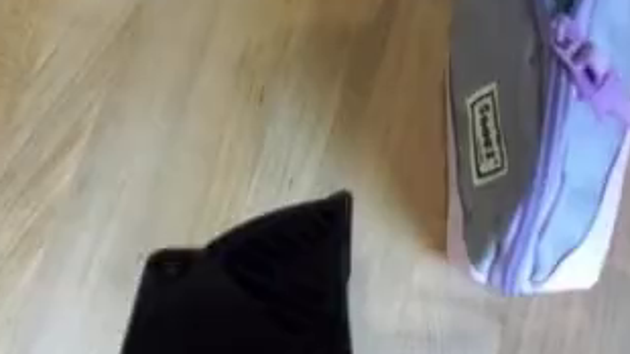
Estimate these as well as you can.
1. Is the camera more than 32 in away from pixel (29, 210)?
no
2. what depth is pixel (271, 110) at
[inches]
15.3 in
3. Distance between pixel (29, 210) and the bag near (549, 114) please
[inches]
10.7 in
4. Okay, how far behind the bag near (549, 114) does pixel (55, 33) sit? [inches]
6.2 in
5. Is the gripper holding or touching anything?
No, the black gripper part in view doesn't appear to be holding or touching anything.
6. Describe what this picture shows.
A blurry view of a wooden surface with a grey, light blue and purple zippered pouch at the upper right and a black gripper part at the bottom.
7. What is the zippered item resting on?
It is resting on a light brown wooden surface.
